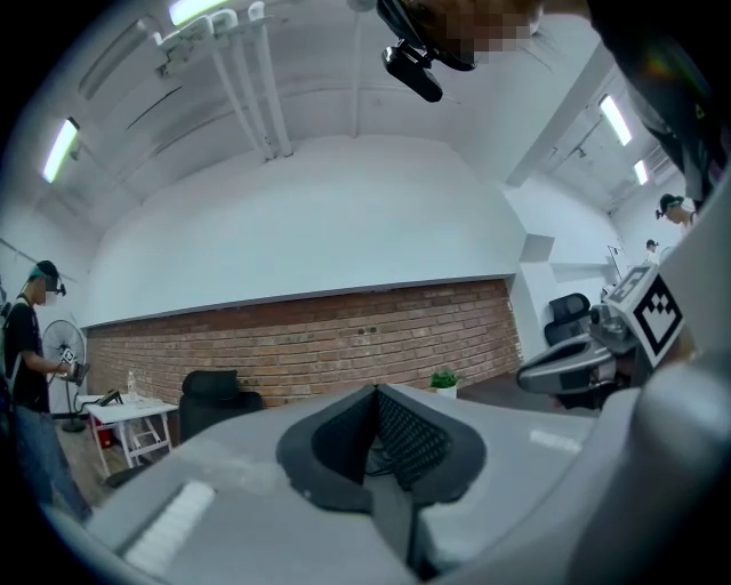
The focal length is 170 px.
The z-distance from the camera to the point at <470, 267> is 971 mm.
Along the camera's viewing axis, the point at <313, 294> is 895 mm out.
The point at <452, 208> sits 1108 mm from the camera.
